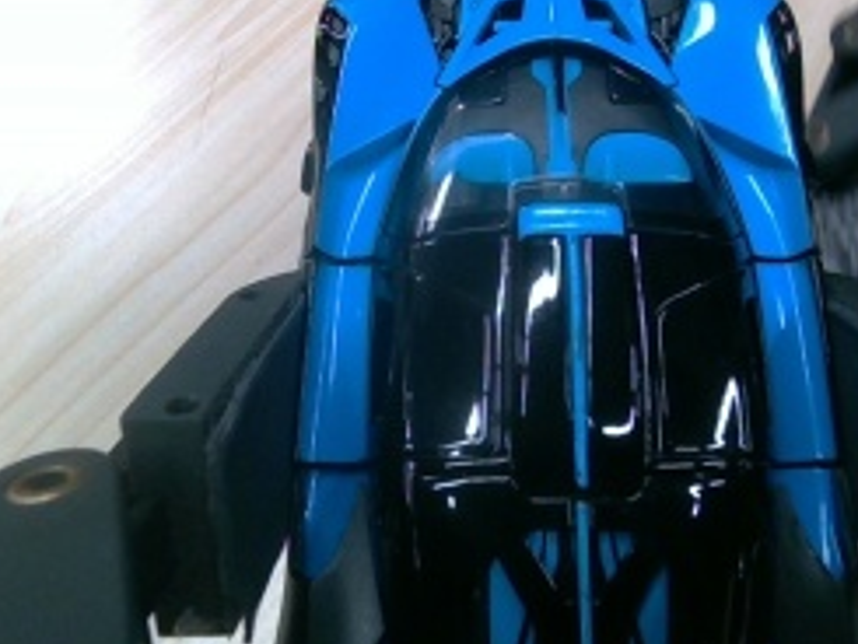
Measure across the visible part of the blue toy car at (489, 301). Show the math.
Real span ≈ 5.5 cm
Edges: (309, 301), (817, 301)
Apparent span = 817 - 309 = 508 px
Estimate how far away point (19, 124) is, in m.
0.258
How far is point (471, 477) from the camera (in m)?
0.073
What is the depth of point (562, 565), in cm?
7.1
